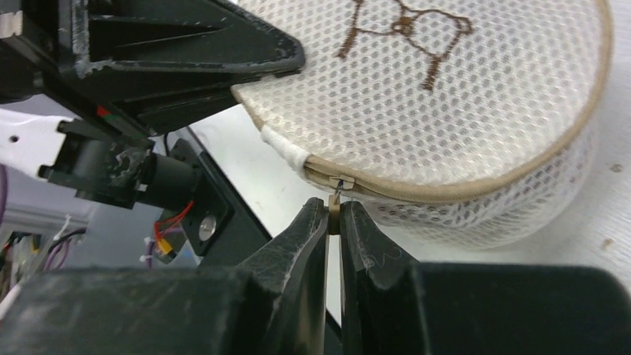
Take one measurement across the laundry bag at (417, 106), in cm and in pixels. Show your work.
Actual size ≈ 13.8 cm
Endpoints: (244, 106), (598, 106)
Size in the image = 598 - 244 = 354 px
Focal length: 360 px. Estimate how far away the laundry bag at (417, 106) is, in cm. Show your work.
Depth = focal length × actual size / size in the image = 360 × 13.8 / 354 = 14.0 cm
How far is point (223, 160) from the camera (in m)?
0.457
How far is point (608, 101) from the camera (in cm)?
21.4
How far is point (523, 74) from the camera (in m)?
0.147
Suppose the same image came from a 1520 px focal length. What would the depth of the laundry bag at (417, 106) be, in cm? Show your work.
Depth = focal length × actual size / size in the image = 1520 × 13.8 / 354 = 59.3 cm
